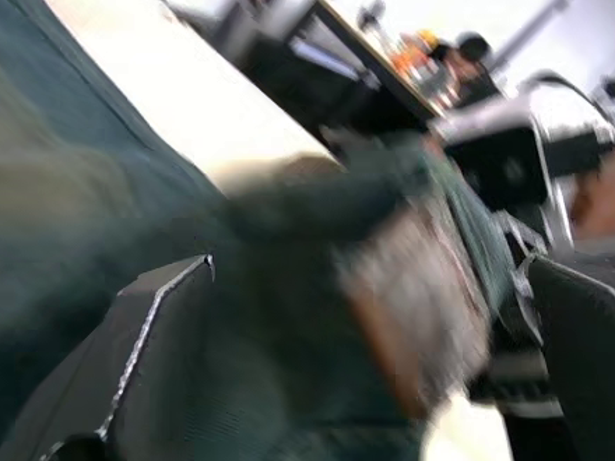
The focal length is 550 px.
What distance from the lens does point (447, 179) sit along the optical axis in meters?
0.123

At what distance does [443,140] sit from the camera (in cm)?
23.4

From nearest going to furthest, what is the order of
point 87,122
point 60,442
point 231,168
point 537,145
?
point 60,442
point 537,145
point 87,122
point 231,168

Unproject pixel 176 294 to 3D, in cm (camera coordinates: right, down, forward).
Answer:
(-2.0, 1.0, 8.4)

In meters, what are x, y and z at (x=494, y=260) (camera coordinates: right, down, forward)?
(0.043, 0.007, 0.125)

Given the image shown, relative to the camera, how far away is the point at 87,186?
0.788 feet

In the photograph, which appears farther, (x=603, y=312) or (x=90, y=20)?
(x=90, y=20)

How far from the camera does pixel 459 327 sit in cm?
11.7

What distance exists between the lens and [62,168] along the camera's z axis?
238 millimetres

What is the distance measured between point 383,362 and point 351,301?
0.015m

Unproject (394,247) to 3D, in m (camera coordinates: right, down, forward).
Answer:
(0.018, 0.004, 0.115)

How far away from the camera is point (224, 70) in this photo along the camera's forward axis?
1.791 ft

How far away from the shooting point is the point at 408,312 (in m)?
0.114

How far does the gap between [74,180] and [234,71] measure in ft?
1.174

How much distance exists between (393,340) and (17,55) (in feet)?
0.877

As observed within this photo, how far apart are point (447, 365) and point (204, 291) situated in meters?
0.054

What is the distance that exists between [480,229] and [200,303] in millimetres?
66

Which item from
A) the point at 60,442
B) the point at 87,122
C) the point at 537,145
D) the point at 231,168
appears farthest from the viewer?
the point at 231,168

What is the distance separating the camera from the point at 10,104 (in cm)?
25.0

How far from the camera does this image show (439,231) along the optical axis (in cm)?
11.6

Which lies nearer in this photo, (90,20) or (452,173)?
(452,173)

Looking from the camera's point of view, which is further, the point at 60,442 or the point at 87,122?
the point at 87,122
